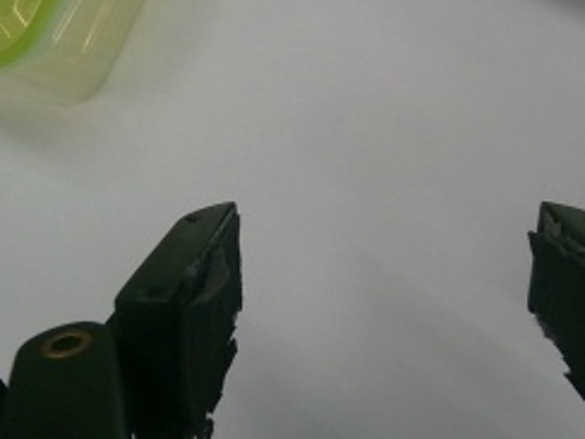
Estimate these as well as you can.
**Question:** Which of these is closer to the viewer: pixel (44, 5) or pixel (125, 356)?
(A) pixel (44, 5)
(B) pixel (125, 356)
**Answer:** B

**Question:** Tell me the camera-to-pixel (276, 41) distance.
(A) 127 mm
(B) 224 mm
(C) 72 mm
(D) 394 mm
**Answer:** B

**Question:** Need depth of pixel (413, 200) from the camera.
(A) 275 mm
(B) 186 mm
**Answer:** B

